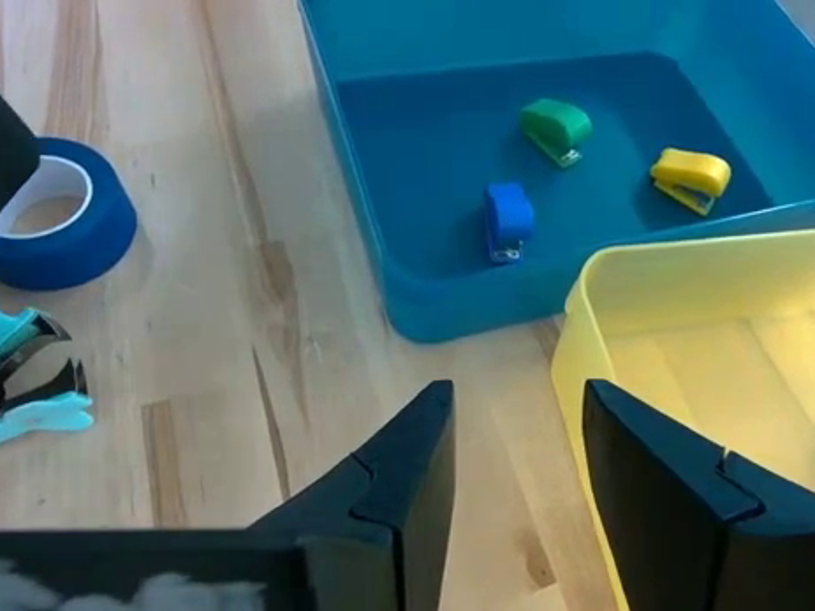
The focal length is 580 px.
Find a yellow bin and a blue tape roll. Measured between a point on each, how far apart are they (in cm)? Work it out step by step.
Yellow bin: pixel (794, 335), depth ≈ 28.8 cm
Blue tape roll: pixel (44, 261), depth ≈ 21.9 cm
Difference in the image plane ≈ 32.7 cm
Depth difference = 28.8 − 21.9 = 6.9 cm
Total distance = √(difference in the image plane² + depth difference²) = √(32.7² + 6.9²) = 33.4 cm
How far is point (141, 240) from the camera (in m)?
0.252
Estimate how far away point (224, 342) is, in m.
0.237
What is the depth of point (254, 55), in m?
0.318
